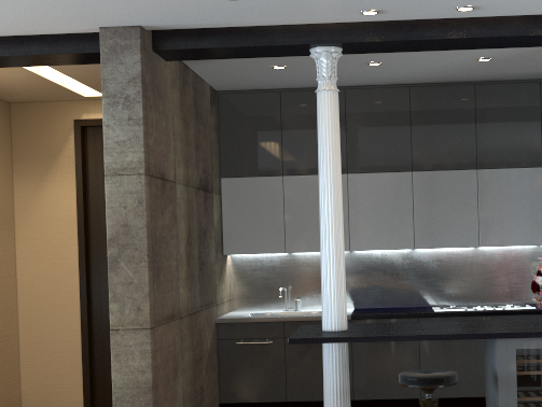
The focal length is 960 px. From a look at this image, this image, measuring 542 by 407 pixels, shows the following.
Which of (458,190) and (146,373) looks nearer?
(146,373)

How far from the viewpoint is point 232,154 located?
354 inches

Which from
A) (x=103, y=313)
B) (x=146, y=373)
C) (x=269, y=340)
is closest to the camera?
(x=146, y=373)

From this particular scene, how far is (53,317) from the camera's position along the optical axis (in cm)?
940

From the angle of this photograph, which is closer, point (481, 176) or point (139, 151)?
point (139, 151)

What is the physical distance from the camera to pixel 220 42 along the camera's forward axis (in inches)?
260

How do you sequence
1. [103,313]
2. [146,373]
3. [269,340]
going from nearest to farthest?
[146,373], [269,340], [103,313]

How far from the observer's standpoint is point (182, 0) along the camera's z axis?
18.9 feet

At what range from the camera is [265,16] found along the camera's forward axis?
243 inches

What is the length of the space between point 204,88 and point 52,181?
199 centimetres

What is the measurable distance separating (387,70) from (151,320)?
3170mm

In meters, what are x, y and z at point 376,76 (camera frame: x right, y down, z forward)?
(0.93, -1.11, 8.44)

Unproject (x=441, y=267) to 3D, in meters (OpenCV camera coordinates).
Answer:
(1.64, 0.61, 9.08)

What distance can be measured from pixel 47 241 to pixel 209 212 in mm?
1902

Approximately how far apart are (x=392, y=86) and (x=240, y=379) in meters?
3.01

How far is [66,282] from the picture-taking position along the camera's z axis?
9399mm

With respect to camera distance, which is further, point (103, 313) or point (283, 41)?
point (103, 313)

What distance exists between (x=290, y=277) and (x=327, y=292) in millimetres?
2692

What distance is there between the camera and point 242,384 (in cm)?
848

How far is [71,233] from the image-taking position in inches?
371

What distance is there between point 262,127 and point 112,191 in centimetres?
285

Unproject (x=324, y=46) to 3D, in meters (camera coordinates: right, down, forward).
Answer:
(0.37, -1.07, 6.61)

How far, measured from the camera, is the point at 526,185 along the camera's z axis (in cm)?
865
